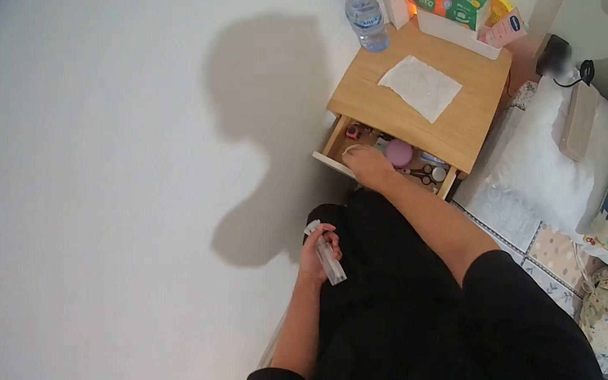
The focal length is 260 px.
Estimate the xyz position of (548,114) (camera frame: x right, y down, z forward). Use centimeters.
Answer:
(49.5, -18.0, 34.2)

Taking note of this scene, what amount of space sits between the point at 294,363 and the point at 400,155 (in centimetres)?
54.4

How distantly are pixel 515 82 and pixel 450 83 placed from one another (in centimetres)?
31.4

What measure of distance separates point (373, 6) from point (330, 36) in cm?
12.3

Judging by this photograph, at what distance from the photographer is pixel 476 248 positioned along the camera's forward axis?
30.7 centimetres

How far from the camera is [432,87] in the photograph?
0.543 meters

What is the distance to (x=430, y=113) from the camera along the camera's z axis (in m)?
0.542

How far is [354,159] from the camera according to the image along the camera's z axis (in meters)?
0.577

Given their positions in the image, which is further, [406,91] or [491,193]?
[406,91]

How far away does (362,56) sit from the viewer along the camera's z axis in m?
0.633

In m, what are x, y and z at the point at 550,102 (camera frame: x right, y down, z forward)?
(0.508, -0.211, 0.338)

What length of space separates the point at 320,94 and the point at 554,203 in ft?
1.966

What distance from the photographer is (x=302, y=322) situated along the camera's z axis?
0.467 meters

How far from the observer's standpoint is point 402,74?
22.72 inches

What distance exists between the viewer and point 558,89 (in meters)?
0.322

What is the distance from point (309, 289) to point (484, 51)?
72.5 cm

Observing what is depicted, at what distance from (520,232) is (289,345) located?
56.1 cm

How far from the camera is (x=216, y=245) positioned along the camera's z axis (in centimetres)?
57.1

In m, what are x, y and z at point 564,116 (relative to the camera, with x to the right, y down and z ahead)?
(0.522, -0.177, 0.312)
